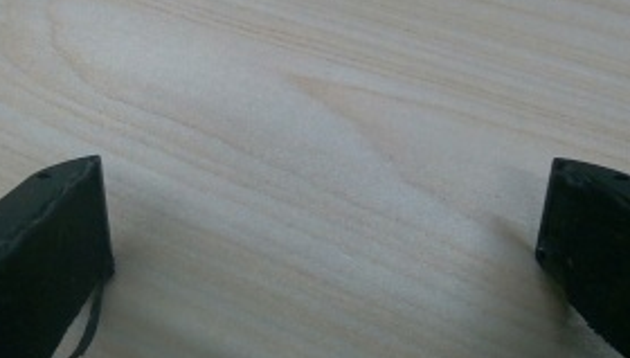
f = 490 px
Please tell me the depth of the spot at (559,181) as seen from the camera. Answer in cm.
I'd say 8.4 cm.
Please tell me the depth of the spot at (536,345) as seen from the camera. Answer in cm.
I'd say 9.8 cm.
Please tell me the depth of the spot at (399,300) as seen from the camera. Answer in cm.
I'd say 9.9 cm.
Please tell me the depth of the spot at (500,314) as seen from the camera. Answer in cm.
I'd say 10.0 cm.
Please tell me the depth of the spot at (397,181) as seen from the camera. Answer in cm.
I'd say 11.0 cm.
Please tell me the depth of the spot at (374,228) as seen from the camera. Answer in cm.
I'd say 10.5 cm.
